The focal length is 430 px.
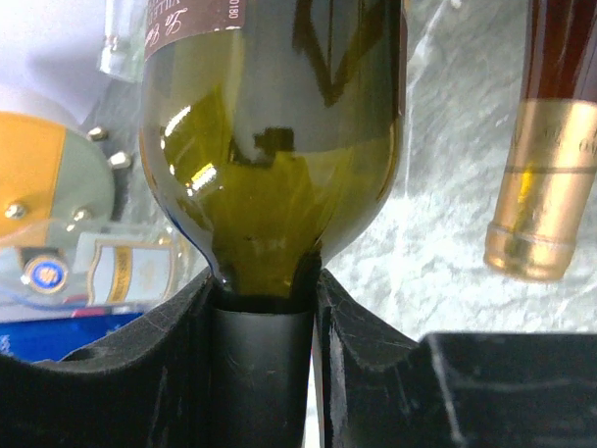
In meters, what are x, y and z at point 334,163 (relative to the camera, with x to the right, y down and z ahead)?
(0.008, -0.014, 0.099)

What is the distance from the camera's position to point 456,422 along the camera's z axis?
3.3 cm

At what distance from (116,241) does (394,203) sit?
272 millimetres

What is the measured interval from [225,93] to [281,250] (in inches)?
1.57

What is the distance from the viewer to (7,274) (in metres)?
0.372

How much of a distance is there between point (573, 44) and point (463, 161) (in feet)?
0.351

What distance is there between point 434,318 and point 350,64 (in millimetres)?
188

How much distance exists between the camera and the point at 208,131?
9.7 cm

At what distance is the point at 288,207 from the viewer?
0.101 m

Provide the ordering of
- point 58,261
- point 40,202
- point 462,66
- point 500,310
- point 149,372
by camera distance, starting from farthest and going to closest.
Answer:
1. point 40,202
2. point 58,261
3. point 462,66
4. point 500,310
5. point 149,372

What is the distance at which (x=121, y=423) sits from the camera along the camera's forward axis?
55mm

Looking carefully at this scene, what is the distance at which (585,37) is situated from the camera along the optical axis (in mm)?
135

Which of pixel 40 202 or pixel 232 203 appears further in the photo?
pixel 40 202

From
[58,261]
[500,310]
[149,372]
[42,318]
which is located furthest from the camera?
[42,318]

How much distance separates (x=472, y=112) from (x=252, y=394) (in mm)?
200

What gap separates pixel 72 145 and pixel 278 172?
1.670ft

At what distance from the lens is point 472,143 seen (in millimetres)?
238

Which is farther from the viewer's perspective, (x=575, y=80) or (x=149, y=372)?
(x=575, y=80)

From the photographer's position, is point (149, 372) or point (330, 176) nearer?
point (149, 372)

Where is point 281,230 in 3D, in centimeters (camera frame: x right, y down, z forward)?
(-0.4, 0.2, 10.4)

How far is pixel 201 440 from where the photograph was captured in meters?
0.103

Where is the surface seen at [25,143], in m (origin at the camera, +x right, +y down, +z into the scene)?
(-0.320, -0.094, 0.484)

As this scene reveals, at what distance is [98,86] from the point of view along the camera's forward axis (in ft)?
2.293
